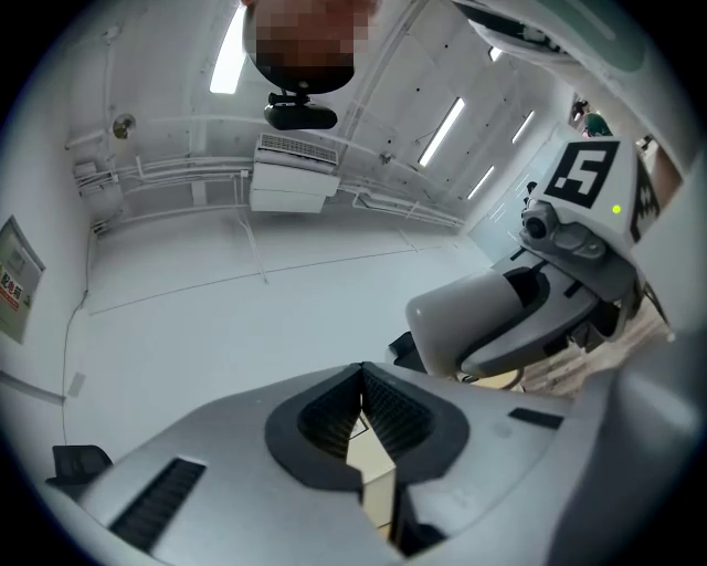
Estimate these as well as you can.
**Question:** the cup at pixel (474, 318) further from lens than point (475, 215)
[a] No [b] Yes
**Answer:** a

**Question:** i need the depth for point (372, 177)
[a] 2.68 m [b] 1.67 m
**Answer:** a

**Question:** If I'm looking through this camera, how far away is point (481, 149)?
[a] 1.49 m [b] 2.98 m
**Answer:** b

